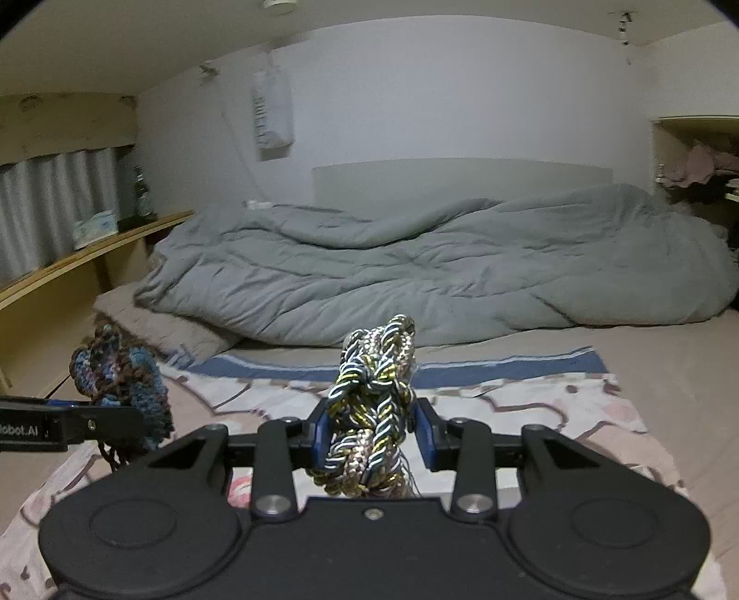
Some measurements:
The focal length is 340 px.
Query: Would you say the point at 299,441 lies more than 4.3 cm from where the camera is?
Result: yes
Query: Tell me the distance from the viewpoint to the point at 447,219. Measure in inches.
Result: 41.5
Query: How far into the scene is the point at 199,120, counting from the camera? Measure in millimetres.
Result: 1102
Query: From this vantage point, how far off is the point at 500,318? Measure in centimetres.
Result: 75.5
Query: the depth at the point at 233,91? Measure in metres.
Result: 1.047
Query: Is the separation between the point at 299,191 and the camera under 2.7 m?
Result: yes
